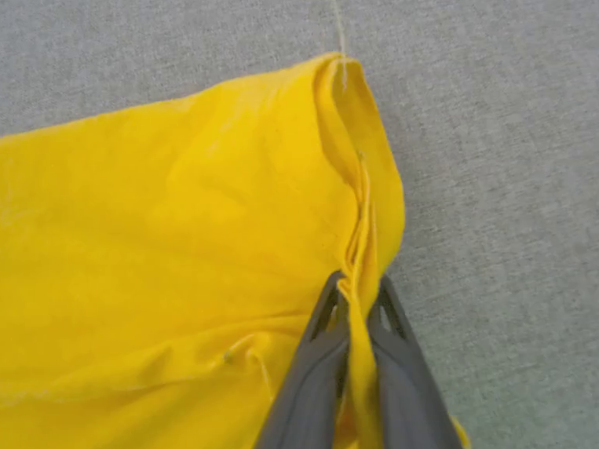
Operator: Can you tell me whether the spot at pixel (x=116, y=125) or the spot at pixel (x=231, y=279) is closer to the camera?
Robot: The spot at pixel (x=231, y=279).
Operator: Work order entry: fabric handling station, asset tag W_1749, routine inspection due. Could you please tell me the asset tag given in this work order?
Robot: The asset tag is W_1749.
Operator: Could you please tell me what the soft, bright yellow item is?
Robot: It is a piece of yellow fabric, possibly a garment such as a shirt.
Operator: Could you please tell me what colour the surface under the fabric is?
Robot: The surface under the fabric is grey.
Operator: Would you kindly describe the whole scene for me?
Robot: A piece of yellow cloth lies on a plain grey surface, with some folds and wrinkles in it. Two dark gripper fingers reach in from the bottom of the view and are at a folded edge of the cloth.
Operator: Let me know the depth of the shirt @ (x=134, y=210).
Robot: ~14.0 centimeters.
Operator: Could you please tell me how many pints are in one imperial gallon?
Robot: Eight pints.
